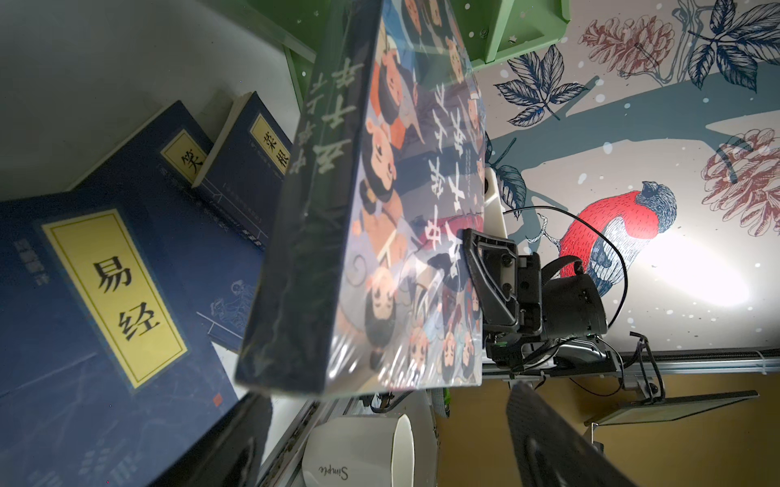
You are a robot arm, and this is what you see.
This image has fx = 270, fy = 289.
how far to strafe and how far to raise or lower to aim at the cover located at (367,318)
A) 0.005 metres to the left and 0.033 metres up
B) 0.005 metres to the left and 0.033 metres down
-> A)
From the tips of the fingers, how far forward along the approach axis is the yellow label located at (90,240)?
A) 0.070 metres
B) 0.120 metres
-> A)
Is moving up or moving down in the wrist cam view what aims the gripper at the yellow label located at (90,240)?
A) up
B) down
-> A)
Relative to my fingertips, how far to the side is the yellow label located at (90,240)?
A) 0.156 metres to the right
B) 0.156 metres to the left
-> B)
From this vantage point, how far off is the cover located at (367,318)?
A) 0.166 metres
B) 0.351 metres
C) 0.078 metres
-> C)
